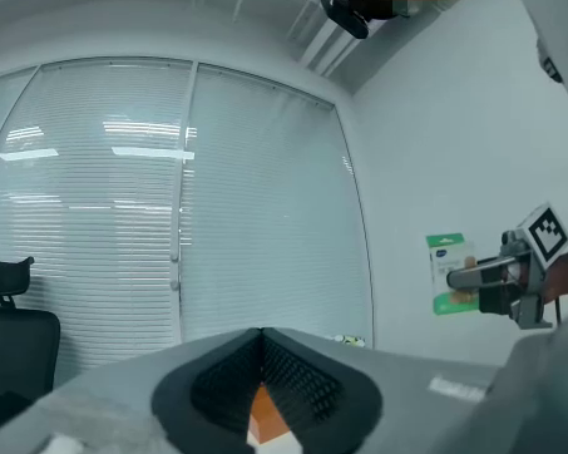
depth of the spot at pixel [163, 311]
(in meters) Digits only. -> 0.576
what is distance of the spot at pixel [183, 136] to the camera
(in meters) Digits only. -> 0.721
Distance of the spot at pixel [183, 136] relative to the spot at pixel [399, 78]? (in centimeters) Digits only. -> 136.3
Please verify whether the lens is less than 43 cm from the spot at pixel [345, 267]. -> No.
